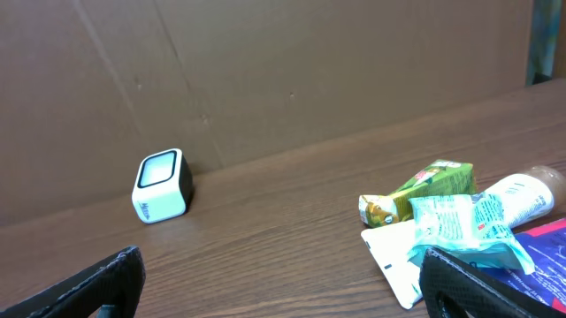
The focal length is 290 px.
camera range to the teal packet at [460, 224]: 0.23 metres
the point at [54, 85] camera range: 0.58 metres
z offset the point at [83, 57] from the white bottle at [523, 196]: 0.29 metres
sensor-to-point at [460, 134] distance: 0.48 metres
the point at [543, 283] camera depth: 0.19 metres
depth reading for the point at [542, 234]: 0.22 metres
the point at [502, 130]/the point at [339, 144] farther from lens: The point at [339, 144]
